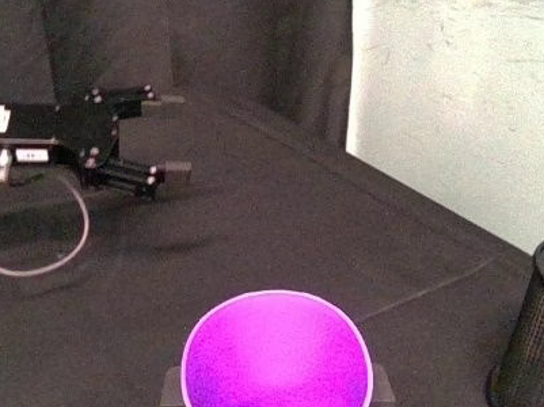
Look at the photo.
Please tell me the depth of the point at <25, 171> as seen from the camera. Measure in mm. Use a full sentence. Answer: Measured from the camera, the point at <25, 171> is 381 millimeters away.
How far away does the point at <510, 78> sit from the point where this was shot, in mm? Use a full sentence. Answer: From where the picture was taken, the point at <510, 78> is about 741 millimeters away.
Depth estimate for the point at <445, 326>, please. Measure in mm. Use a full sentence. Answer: The image puts the point at <445, 326> at a depth of 381 millimeters.
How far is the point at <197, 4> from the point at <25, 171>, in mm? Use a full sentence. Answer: Measured in 3D, the distance from the point at <197, 4> to the point at <25, 171> is 524 millimeters.
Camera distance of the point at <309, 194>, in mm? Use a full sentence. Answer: The point at <309, 194> lies at roughly 547 millimeters from the camera.
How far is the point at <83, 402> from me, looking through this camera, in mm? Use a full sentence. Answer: Along the camera's viewing axis, the point at <83, 402> is 302 millimeters out.
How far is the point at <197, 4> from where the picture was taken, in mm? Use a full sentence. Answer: The camera's distance to the point at <197, 4> comes out to 818 millimeters.
